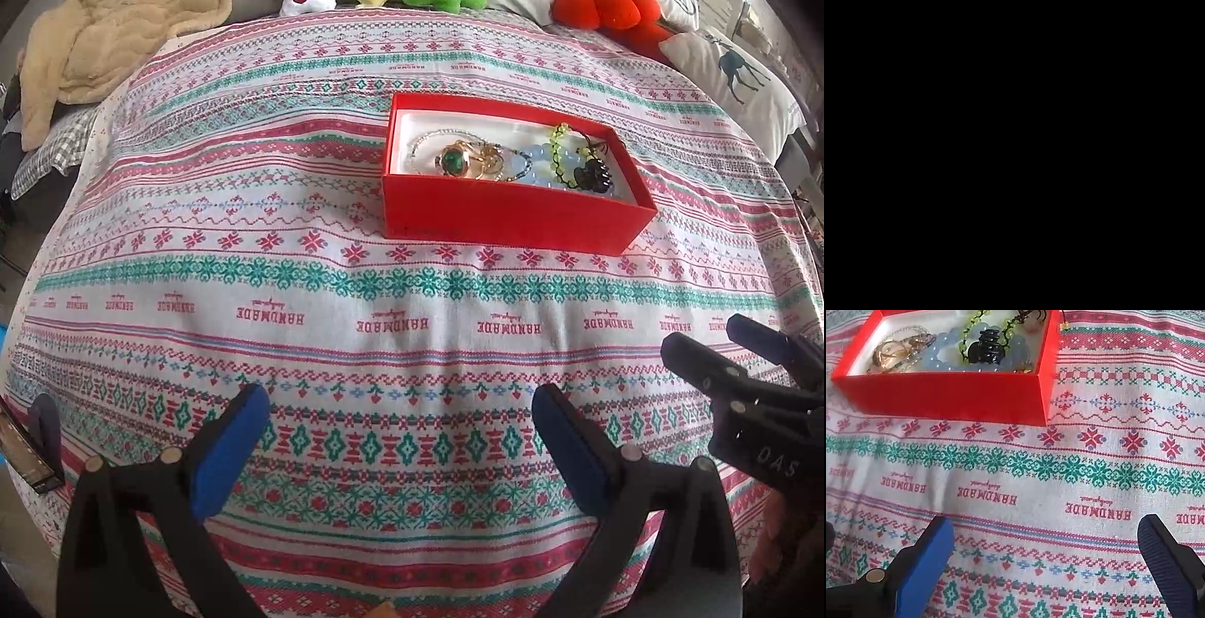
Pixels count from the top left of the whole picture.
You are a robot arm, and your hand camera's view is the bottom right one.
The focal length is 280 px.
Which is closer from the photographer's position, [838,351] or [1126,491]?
[1126,491]

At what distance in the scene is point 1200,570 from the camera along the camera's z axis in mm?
66

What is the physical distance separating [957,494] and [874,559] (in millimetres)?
80

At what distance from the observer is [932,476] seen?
0.633 feet

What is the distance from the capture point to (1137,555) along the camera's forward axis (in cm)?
14.8

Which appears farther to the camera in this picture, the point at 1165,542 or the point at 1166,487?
the point at 1166,487

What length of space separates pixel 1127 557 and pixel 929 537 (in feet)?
0.377

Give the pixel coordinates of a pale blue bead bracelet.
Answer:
(942, 357)

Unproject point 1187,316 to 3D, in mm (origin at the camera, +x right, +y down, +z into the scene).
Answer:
(173, -150, 210)

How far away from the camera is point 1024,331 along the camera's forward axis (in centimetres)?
18.3

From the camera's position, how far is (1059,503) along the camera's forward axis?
0.550ft

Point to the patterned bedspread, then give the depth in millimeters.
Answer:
[1178, 408], 176 millimeters

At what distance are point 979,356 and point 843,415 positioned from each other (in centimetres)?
16.6

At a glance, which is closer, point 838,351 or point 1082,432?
point 1082,432

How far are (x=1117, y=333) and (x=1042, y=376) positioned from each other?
10.9 centimetres

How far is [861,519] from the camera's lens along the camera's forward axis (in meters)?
0.187

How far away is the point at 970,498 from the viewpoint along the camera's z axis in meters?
0.180

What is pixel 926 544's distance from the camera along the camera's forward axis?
0.306ft

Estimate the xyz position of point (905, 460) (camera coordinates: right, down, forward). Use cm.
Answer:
(-8.5, -0.1, 20.1)
